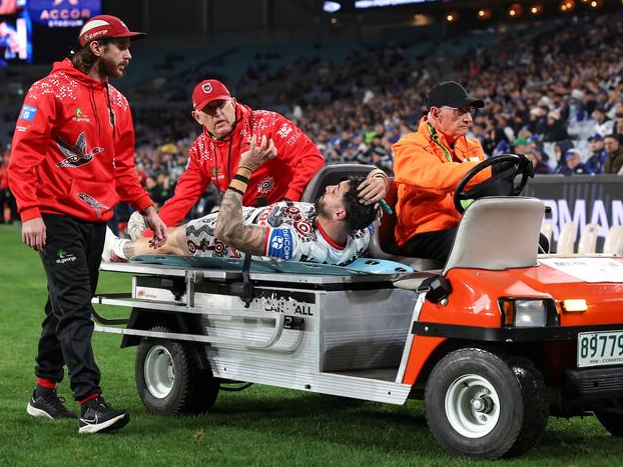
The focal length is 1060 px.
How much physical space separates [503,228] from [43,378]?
266 cm

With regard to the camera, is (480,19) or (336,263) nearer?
(336,263)

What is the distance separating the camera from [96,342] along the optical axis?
28.7ft

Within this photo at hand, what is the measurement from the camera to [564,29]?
30956 millimetres

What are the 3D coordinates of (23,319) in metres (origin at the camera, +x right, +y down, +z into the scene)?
(-2.77, 0.83, 10.22)

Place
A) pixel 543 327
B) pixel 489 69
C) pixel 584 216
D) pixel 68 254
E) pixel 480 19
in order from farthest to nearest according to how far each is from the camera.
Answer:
1. pixel 480 19
2. pixel 489 69
3. pixel 584 216
4. pixel 68 254
5. pixel 543 327

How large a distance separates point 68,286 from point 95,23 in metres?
1.37

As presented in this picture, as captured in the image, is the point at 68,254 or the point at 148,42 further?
the point at 148,42

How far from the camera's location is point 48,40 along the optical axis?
120 feet

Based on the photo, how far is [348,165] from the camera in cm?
615

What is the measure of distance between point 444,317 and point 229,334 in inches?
55.0

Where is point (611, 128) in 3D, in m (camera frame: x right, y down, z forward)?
(5.12, -1.79, 18.08)

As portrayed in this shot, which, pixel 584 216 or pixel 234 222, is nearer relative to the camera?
pixel 234 222

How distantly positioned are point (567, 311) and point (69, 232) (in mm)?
2495

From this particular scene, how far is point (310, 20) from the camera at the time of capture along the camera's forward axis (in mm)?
48071

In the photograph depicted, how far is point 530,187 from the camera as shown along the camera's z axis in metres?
13.8

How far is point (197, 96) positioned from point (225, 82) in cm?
3933

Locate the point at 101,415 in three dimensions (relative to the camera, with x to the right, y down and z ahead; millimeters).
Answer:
(-1046, 909, 5293)

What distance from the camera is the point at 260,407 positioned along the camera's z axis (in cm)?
631

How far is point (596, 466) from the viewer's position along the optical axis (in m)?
4.76

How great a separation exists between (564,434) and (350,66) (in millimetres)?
36399

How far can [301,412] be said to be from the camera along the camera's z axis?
6182mm

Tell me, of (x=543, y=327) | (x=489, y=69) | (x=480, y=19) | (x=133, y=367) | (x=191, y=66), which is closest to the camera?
(x=543, y=327)
